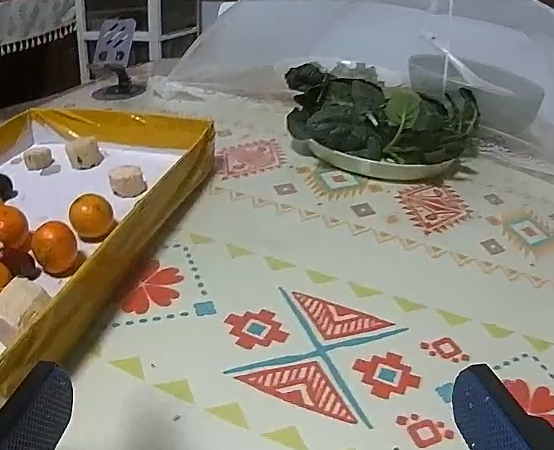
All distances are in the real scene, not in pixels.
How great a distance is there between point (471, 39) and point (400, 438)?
52.8 centimetres

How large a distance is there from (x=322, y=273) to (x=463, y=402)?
200 millimetres

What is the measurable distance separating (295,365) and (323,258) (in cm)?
9.8

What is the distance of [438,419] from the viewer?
204 mm

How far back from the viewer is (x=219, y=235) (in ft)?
1.082

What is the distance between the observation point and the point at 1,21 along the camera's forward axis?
1200 millimetres

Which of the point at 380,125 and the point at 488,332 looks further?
the point at 380,125

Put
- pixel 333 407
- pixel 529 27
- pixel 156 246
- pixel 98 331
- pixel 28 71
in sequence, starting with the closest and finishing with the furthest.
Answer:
pixel 333 407, pixel 98 331, pixel 156 246, pixel 529 27, pixel 28 71

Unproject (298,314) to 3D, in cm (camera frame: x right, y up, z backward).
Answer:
(1.3, -5.2, -26.5)

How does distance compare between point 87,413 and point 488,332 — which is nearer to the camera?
point 87,413

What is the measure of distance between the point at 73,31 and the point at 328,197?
156.9 cm

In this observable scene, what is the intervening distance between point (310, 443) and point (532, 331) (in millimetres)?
165

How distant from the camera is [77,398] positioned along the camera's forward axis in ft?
0.660

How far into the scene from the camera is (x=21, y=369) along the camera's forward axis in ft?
0.585

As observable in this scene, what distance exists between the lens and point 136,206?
277 millimetres

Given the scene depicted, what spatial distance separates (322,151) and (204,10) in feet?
4.673

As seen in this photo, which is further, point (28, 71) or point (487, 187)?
point (28, 71)

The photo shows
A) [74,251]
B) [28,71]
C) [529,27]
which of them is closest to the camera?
[74,251]

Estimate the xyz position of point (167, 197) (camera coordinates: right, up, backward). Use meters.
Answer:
(-0.078, 0.020, -0.323)

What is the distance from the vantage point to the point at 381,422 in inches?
7.98

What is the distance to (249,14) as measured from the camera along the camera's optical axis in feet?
1.961

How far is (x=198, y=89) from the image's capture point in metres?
0.607

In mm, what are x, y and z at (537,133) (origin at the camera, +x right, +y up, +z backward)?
(302, 106, -462)
